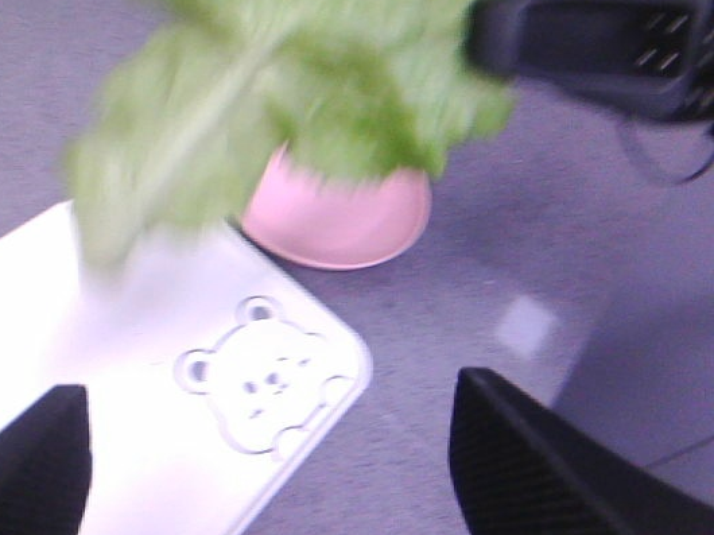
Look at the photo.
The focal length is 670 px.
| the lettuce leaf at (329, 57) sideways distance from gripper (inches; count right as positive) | +0.8 |
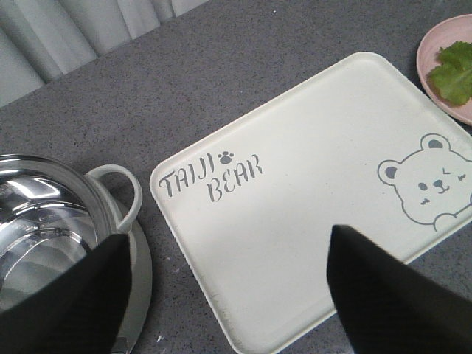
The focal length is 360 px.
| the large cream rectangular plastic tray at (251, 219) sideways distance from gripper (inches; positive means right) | +1.4 |
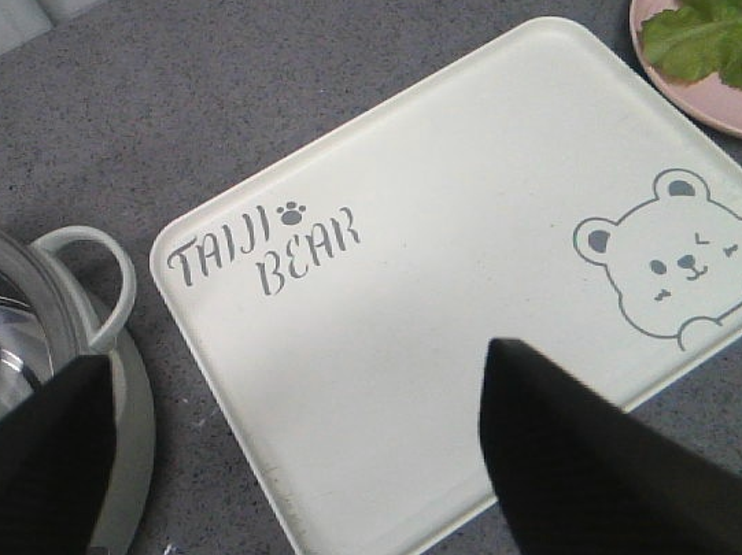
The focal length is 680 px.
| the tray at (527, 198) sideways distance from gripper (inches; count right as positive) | +6.7 |
